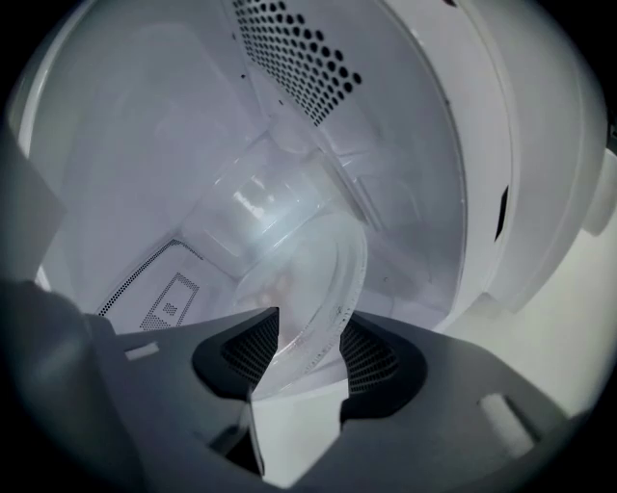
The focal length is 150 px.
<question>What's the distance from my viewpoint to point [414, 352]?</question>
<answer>4.2 centimeters.</answer>
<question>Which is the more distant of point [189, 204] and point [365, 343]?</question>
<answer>Point [189, 204].</answer>
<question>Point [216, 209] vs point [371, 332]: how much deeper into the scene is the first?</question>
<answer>19.7 centimeters.</answer>
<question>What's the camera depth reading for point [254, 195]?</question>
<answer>26.9 centimeters.</answer>
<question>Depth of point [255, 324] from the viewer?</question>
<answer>7.0 centimeters.</answer>
